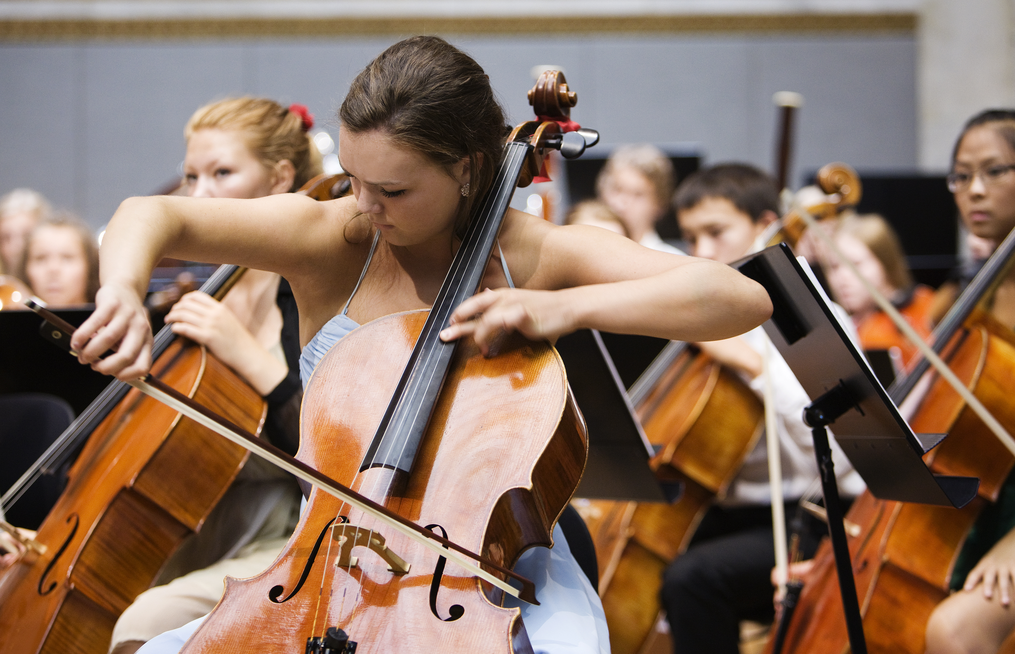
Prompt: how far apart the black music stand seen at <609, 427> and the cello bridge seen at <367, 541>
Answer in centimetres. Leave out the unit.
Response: 64.5

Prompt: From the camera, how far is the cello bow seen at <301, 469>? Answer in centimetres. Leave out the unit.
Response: 139.5

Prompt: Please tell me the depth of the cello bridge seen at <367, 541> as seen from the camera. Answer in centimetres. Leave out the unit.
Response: 142.4

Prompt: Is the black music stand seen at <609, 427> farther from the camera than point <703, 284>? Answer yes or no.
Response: yes

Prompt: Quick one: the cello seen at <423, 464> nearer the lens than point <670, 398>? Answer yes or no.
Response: yes

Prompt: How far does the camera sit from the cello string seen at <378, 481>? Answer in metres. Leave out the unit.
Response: 1.482

